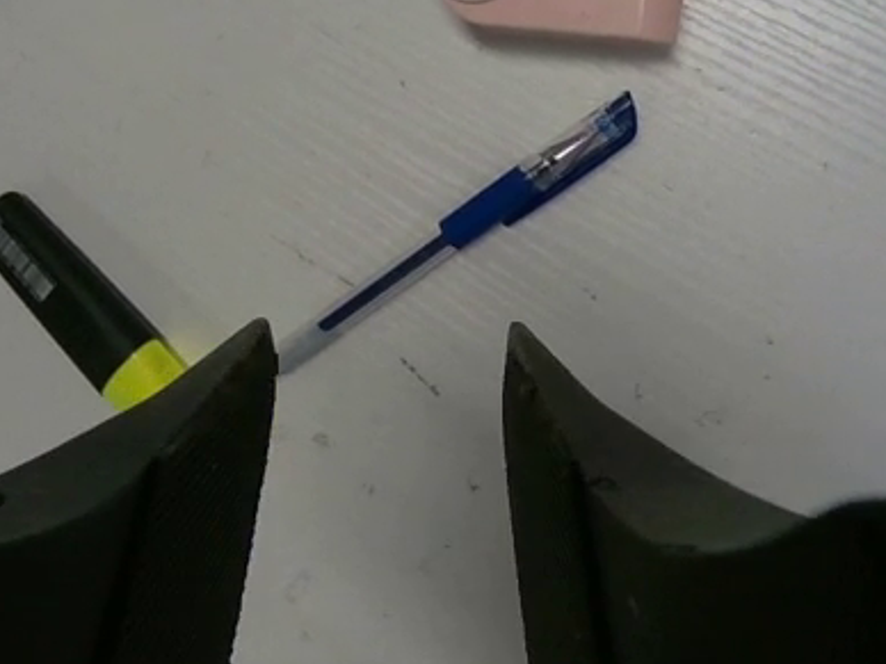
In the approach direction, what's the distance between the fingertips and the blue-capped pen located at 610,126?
approx. 99 mm
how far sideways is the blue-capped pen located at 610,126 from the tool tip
right by 57 mm
